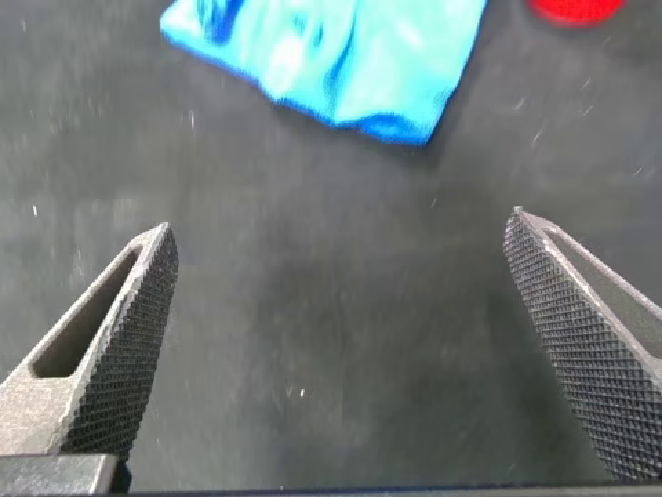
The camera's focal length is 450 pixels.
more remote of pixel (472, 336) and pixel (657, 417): pixel (472, 336)
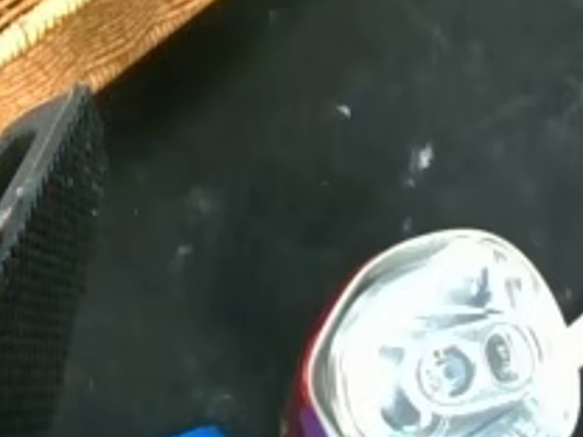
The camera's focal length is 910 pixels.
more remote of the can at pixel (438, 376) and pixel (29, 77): pixel (29, 77)
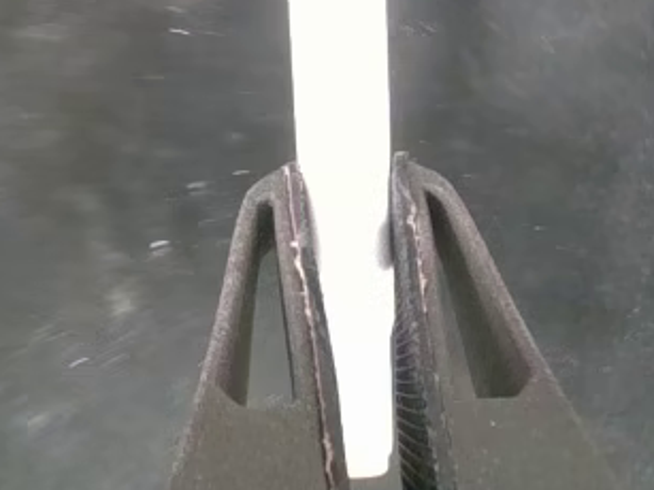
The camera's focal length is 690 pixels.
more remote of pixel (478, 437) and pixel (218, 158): pixel (218, 158)
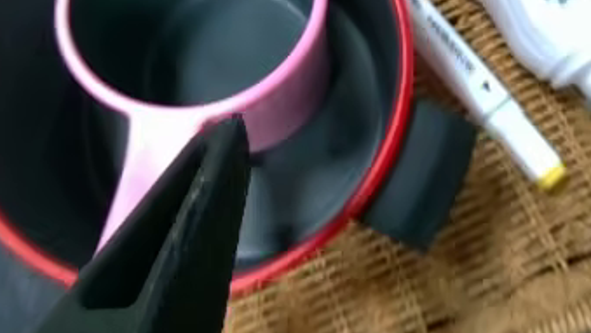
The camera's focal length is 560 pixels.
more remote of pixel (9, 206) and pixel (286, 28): pixel (286, 28)
